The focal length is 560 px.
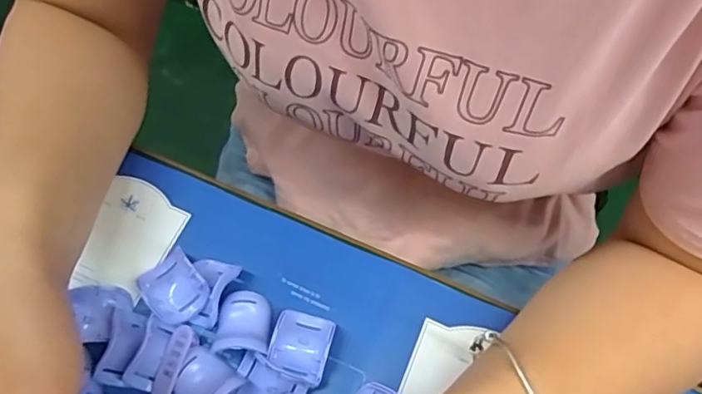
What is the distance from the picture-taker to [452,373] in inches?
12.07

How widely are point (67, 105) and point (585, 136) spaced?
0.816 ft

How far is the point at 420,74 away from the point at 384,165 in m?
0.170

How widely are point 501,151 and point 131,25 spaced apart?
0.805 feet

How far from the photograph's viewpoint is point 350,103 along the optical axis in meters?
0.276

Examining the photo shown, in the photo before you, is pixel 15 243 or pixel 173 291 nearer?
pixel 15 243

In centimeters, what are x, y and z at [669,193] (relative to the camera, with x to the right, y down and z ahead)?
(14.7, -0.2, 26.0)

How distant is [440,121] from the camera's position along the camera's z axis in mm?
249

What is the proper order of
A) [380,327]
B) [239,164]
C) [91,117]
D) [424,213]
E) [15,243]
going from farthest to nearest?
[239,164] > [424,213] > [380,327] > [91,117] > [15,243]

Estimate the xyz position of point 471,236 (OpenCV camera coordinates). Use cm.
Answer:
(8.7, 2.9, 40.9)

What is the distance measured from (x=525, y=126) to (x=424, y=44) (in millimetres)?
54

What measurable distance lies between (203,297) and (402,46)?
0.573 ft

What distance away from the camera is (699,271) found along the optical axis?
275mm

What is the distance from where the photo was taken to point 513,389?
23.0cm

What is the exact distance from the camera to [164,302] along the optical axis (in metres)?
0.308

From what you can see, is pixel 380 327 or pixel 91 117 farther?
pixel 380 327

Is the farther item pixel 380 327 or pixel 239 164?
pixel 239 164

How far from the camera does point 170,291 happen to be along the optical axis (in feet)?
1.021

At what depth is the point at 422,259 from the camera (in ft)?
1.370

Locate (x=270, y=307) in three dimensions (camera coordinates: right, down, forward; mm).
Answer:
(-45, 62, 316)

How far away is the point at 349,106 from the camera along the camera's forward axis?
0.278 metres

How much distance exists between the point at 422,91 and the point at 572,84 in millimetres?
61

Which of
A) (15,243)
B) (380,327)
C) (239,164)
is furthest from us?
(239,164)
